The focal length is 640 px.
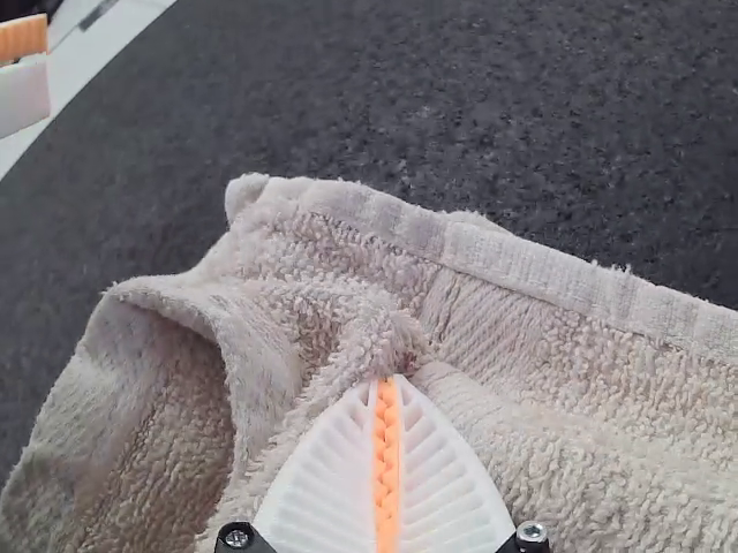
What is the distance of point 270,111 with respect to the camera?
21.4 cm

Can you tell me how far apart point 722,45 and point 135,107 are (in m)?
0.246

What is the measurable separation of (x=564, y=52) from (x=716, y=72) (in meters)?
0.050

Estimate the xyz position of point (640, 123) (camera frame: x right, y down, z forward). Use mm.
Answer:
(69, -44, 149)

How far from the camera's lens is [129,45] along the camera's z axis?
12.55 inches

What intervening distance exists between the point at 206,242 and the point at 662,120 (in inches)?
5.46

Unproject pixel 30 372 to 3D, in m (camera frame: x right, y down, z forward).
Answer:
(-0.128, 0.031, 0.200)

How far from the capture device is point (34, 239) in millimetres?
245

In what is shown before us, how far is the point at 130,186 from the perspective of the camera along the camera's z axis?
22.8 cm

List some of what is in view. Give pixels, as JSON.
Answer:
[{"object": "bunched towel", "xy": [554, 358]}]

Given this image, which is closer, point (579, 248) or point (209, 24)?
point (579, 248)

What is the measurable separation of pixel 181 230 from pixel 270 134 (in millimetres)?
44

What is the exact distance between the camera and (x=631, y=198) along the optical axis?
139 mm

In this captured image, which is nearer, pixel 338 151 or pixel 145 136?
pixel 338 151

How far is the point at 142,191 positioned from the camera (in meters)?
0.223

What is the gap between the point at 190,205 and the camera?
0.204m

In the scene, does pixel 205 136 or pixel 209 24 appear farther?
pixel 209 24

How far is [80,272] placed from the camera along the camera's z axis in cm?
21.5
